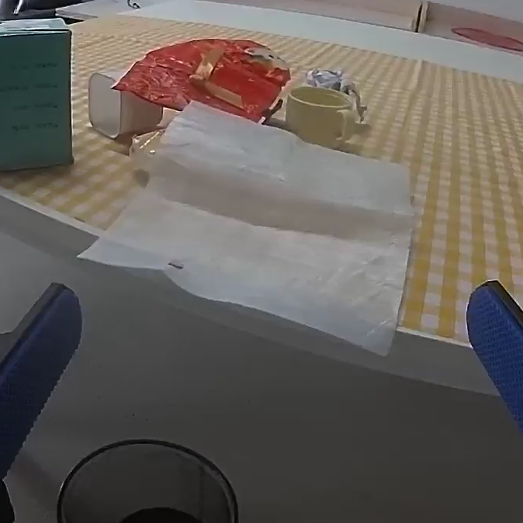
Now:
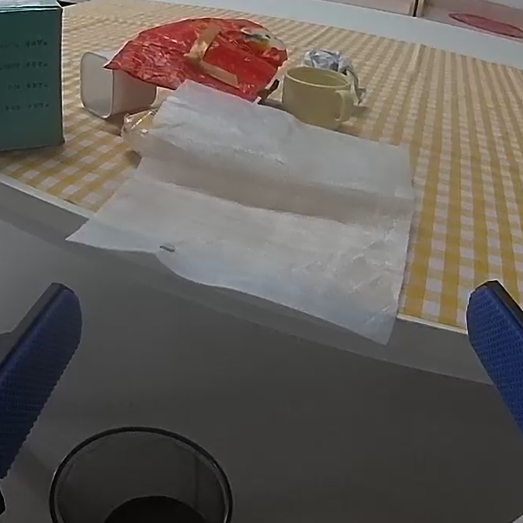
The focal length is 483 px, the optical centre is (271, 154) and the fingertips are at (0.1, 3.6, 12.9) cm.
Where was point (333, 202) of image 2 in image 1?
[334, 219]
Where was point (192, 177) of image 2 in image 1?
[197, 195]
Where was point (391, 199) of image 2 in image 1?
[391, 215]
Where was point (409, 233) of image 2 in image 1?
[409, 248]
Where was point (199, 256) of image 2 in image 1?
[205, 272]
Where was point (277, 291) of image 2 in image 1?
[280, 305]
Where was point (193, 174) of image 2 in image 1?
[199, 192]
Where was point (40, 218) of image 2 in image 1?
[52, 236]
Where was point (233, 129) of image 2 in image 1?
[237, 149]
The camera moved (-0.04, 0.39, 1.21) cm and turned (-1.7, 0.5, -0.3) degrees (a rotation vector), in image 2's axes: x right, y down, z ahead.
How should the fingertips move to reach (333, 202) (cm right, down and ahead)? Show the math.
In image 1: (334, 219)
Lens distortion: small
Corrected for the turn = (334, 219) rotated by (1.7, -0.5, 0.3) degrees = (329, 205)
Parallax in x = 329 - 333 = -4 px, too small to triangulate
Estimated depth ~ 35.5 cm
Right of the camera = (x - centre x) * depth / focal length = (333 - 271) * 35.5 / 483 = 4.6 cm
Down from the camera = (y - centre y) * depth / focal length = (202 - 154) * 35.5 / 483 = 3.5 cm
Offset = (right, down, depth) - fingertips = (4.6, 3.5, 35.5) - (0.1, 3.6, 12.9) = (4.5, -0.1, 22.6) cm
If I closed now, would that point be between the fingertips? no
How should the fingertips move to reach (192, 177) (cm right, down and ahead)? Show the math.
In image 1: (197, 195)
Lens distortion: small
Corrected for the turn = (197, 195) rotated by (1.7, -0.5, 0.3) degrees = (193, 180)
Parallax in y = 180 - 177 = 3 px, too small to triangulate
Estimated depth ~ 36.0 cm
Right of the camera = (x - centre x) * depth / focal length = (192 - 271) * 36.0 / 483 = -5.9 cm
Down from the camera = (y - centre y) * depth / focal length = (177 - 154) * 36.0 / 483 = 1.7 cm
Offset = (right, down, depth) - fingertips = (-5.9, 1.7, 36.0) - (0.1, 3.6, 12.9) = (-6.0, -1.9, 23.1) cm
If I closed now, would that point be between the fingertips? no
